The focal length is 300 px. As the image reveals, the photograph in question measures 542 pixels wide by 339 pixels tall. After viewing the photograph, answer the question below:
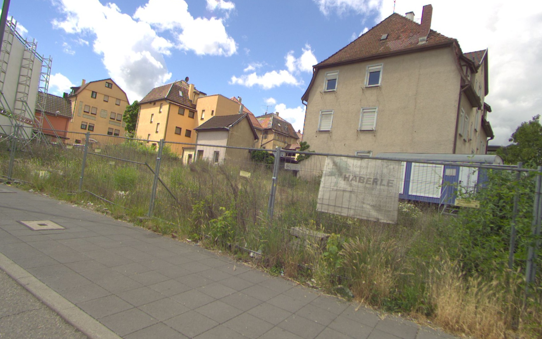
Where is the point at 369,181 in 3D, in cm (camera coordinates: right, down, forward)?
(147, 18, 457)

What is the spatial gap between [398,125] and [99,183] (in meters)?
17.2

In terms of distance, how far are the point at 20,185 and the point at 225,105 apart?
39669 millimetres

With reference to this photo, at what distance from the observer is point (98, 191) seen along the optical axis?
9.23 metres

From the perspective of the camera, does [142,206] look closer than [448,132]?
Yes

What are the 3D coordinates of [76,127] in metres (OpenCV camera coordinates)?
(-36.79, -7.58, 57.48)

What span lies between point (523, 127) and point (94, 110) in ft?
221

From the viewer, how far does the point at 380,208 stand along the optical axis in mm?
4454

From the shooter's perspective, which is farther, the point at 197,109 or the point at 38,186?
the point at 197,109

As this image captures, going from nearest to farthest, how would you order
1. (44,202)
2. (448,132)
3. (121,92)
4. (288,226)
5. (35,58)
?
(288,226) < (44,202) < (448,132) < (35,58) < (121,92)

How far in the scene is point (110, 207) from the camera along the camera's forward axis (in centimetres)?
815

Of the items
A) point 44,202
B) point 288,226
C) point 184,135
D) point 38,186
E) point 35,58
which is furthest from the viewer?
point 184,135

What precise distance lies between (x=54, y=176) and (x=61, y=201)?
189cm

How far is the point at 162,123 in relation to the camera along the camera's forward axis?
4795 centimetres

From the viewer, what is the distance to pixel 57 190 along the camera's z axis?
9388 mm

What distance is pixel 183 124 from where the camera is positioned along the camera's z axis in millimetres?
49213

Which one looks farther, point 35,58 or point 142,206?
point 35,58

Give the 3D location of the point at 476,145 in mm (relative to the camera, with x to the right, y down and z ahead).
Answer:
(15427, -1693, 22994)

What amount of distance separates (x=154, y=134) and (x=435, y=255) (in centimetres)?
4897

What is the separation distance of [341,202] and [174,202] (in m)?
5.35

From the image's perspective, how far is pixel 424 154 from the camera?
18.3 metres

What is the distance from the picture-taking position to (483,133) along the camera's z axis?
25233mm

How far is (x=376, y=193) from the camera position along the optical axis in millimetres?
4491
